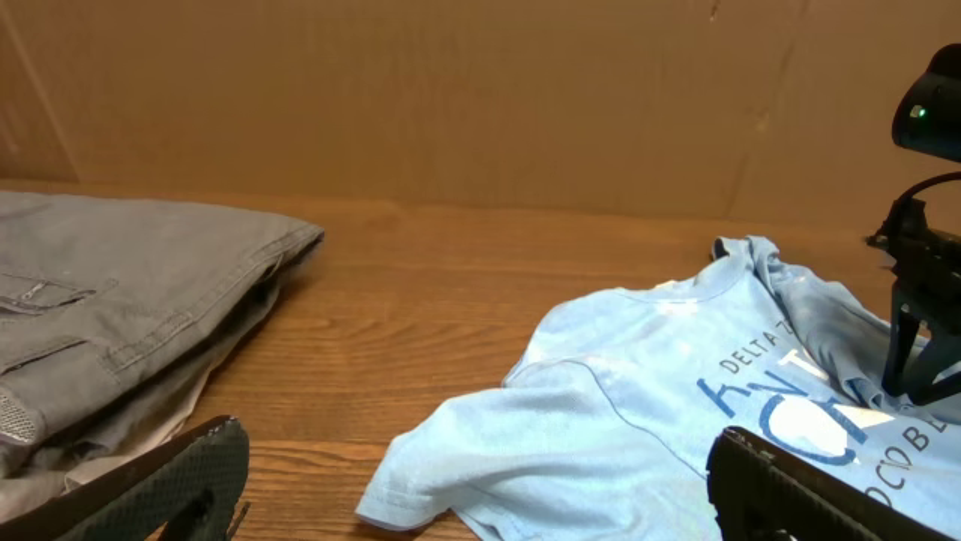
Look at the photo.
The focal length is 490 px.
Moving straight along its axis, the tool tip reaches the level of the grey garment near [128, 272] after 8 in.
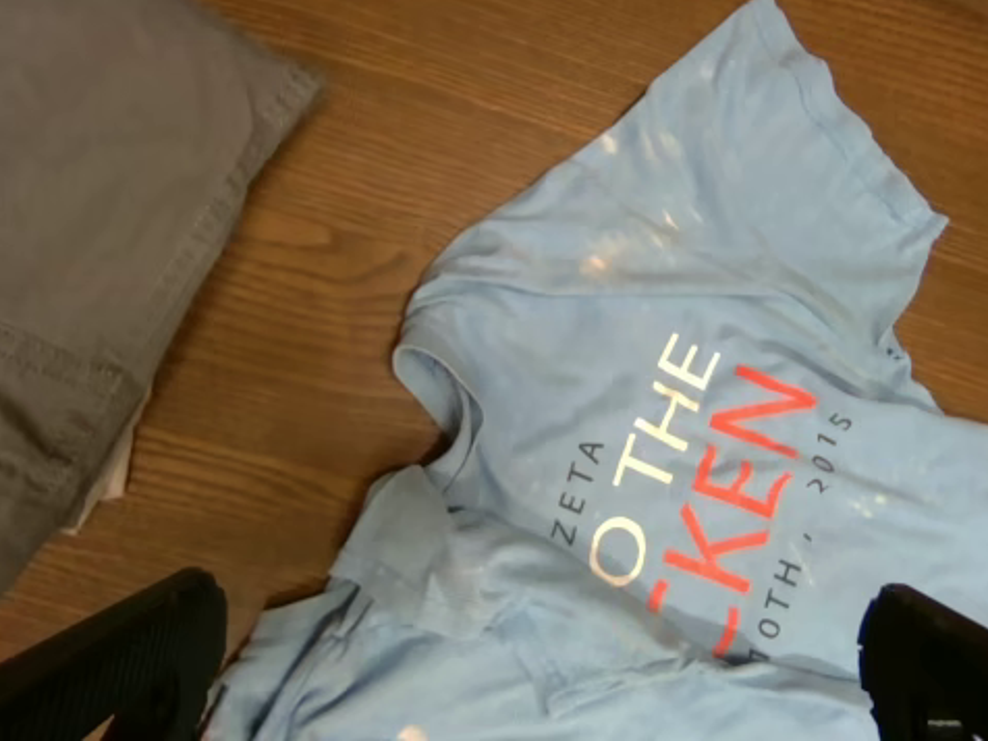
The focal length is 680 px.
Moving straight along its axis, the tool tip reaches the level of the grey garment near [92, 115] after 8 in.
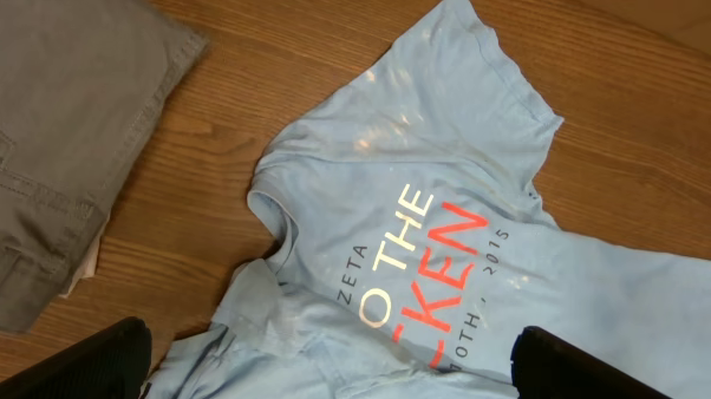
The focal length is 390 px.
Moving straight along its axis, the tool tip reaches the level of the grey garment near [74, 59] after 8 in.
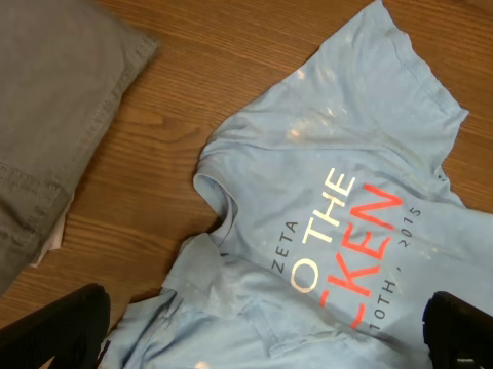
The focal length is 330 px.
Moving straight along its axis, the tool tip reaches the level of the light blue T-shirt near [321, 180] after 11 in.
